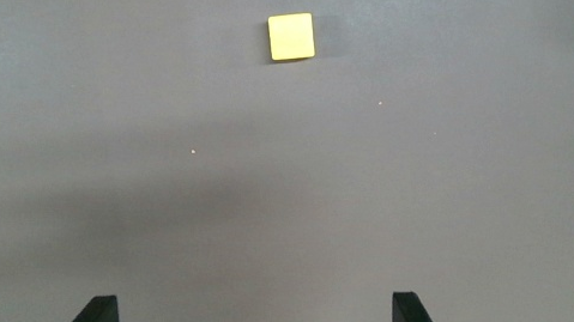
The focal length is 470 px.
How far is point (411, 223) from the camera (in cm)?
60.9
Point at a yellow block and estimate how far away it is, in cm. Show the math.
Pixel: (290, 30)
Opposite edges: (289, 15), (293, 59)
Apparent size = sqrt((293 - 289)^2 + (59 - 15)^2) = 44 px
Real size ≈ 4.9 cm
Depth = focal length * real size / apparent size = 470 * 4.9 / 44 = 52.3 cm
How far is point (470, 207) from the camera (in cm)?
60.5
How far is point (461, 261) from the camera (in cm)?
61.7
